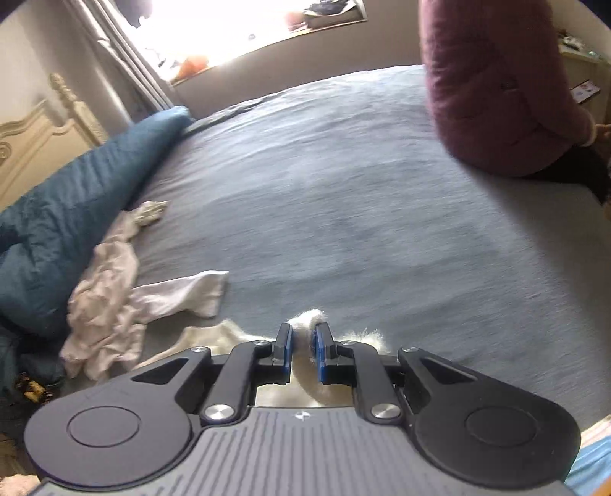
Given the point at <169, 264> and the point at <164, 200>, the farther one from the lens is the point at <164, 200>.
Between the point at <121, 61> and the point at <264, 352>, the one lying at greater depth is the point at <121, 61>.
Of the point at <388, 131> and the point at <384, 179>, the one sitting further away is the point at <388, 131>.
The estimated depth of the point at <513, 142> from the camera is 17 inches.
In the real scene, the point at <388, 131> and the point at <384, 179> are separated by 8 inches, point to point.
